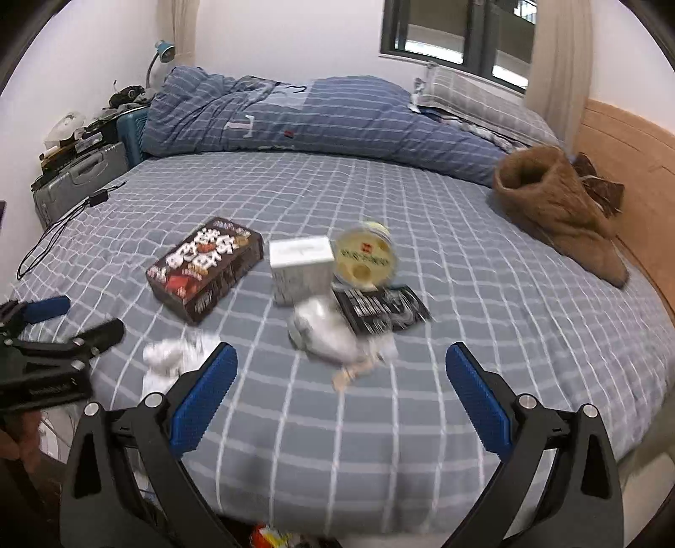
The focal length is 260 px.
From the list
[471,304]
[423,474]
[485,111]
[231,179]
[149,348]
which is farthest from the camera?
[485,111]

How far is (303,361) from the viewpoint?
0.250 meters

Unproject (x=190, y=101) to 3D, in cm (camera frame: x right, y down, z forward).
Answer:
(-59.5, -67.2, 70.9)

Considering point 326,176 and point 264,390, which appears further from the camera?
point 326,176

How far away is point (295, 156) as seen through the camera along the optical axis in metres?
0.820

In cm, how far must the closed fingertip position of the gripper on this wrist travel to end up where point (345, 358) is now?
11.9

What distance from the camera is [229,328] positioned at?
0.274 m

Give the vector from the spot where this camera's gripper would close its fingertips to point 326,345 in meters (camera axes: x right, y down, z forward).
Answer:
(-0.017, 0.031, 0.112)

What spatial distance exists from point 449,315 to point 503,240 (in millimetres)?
306

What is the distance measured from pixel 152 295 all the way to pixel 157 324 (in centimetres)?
5.5

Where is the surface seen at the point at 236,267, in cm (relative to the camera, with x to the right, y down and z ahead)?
(-13.9, -0.9, 31.4)

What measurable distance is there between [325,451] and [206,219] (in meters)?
0.446

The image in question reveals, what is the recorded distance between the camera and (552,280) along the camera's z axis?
38.7cm

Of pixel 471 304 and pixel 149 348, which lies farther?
pixel 471 304

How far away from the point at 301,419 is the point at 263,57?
139.9 centimetres

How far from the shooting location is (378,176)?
0.727m

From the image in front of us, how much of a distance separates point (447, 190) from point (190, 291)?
2.350 feet

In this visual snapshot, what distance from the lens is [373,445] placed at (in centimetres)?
18.4

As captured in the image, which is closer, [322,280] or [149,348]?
[149,348]

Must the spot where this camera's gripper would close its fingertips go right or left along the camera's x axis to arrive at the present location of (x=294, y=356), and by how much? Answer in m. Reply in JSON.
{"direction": "left", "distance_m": 0.052}

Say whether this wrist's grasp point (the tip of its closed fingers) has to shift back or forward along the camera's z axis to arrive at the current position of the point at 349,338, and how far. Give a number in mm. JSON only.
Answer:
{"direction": "forward", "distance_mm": 119}

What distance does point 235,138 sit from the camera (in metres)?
0.810

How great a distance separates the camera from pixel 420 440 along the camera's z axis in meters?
0.189

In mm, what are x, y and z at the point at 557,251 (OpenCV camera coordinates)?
(533, -59, 483)

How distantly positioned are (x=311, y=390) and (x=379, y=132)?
80.1 cm

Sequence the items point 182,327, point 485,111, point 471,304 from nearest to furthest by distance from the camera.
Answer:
1. point 182,327
2. point 471,304
3. point 485,111

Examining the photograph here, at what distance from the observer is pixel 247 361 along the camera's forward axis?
0.793 feet
